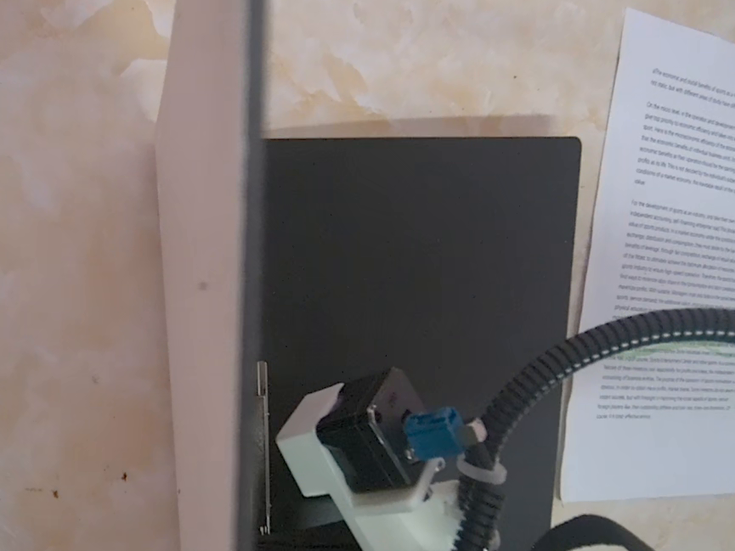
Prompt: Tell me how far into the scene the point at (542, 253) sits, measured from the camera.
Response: Approx. 401 millimeters

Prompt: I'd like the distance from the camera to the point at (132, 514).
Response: Approx. 256 millimeters

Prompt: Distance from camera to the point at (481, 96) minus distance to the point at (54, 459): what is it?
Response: Approx. 137 millimeters

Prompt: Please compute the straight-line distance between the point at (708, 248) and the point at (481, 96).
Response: Approx. 225 millimeters

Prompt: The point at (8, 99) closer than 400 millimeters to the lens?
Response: Yes

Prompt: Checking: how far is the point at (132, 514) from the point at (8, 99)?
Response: Approx. 190 millimeters

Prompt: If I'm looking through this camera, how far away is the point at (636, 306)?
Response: Approx. 456 millimeters

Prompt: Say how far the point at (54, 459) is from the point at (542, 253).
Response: Approx. 309 millimeters

